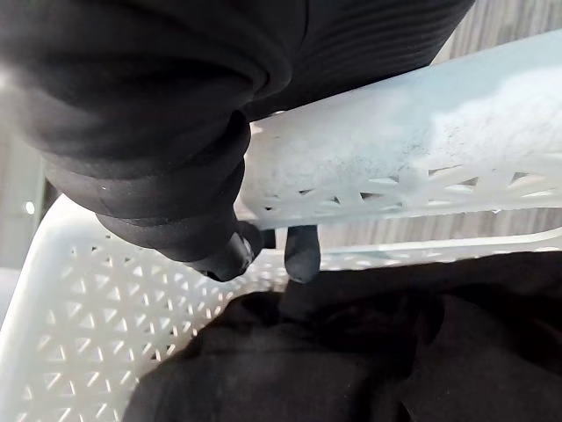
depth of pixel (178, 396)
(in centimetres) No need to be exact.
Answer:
15 centimetres, roughly.
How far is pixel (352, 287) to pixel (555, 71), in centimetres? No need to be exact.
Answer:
About 16 centimetres, straight-line.
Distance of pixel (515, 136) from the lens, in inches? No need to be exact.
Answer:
About 3 inches from the camera.
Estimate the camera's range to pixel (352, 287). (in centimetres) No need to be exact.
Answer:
The depth is 19 centimetres.
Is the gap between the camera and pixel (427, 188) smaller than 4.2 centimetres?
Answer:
nope
